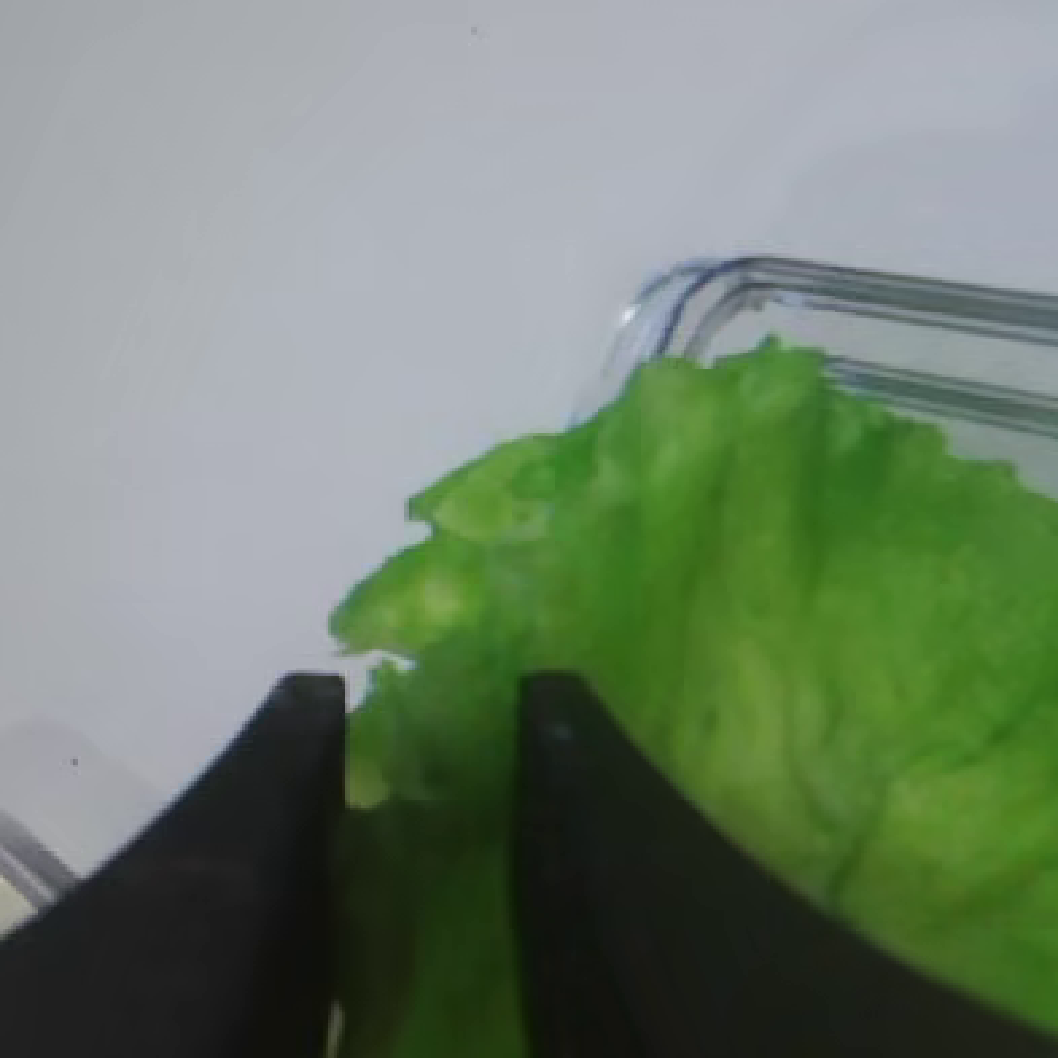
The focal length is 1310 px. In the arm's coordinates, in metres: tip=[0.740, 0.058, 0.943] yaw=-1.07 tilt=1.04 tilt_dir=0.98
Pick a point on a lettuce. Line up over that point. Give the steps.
Lettuce: at (857, 706)
Spot straight below the gripper: (428, 769)
Error right in the image ~ 0.025 m
Error up in the image ~ 0.014 m
Image right, in the arm's axes = (cos(yaw), sin(yaw)) = (cos(-1.07), sin(-1.07)) = (0.480, -0.877)
Image up, in the arm's axes = (-sin(yaw), cos(yaw)) = (0.877, 0.480)
Move = error right * image right + error up * image up = 0.025 * (0.480, -0.877) + 0.014 * (0.877, 0.480) = (0.024, -0.015) m
Goal = tip + move = (0.740, 0.058) + (0.024, -0.015) = (0.764, 0.043) m
Length of the move = sqrt(0.024**2 + (-0.015)**2) = 0.028 m
Lined up already (within 0.02 m)? 0.028 >= 0.02, so no
